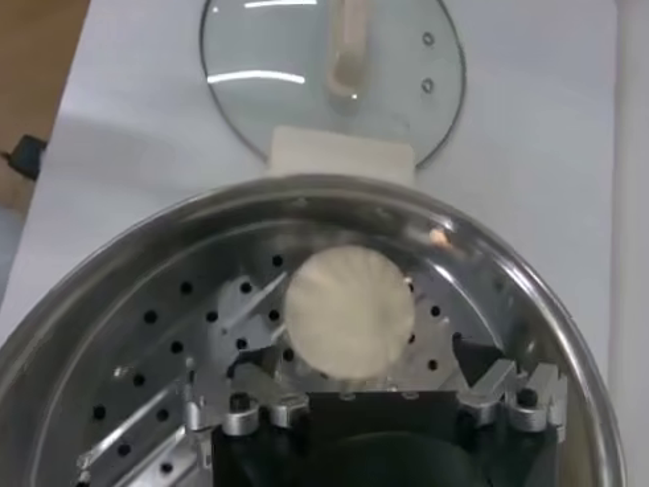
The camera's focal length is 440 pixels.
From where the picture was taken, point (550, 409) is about 147 millimeters away.
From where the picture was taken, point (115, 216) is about 403 millimeters away.
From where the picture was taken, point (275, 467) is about 131 millimeters away.
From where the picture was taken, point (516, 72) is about 505 millimeters away.
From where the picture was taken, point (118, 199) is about 406 millimeters away.
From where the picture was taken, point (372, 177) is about 214 millimeters away.
